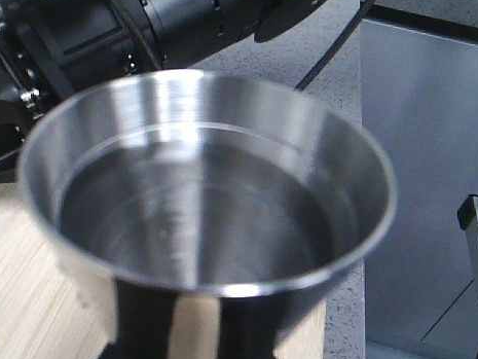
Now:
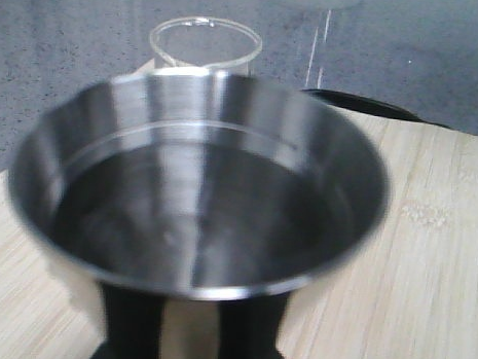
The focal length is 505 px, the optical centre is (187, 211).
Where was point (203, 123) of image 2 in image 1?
moved
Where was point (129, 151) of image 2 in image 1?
moved
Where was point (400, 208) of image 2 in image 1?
hidden
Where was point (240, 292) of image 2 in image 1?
moved
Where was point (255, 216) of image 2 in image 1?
moved
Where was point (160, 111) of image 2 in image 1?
moved
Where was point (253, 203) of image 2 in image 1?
moved
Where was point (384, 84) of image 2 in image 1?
hidden
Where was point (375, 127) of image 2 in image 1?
hidden
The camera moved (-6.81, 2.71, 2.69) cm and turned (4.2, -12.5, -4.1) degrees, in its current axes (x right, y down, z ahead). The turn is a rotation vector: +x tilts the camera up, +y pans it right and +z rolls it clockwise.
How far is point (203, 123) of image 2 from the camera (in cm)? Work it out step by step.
In image 1: it moved, so can't triangulate
Depth by eye: about 8.4 cm
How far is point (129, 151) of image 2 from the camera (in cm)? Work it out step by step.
In image 1: it moved, so can't triangulate
Depth by eye: about 8.4 cm
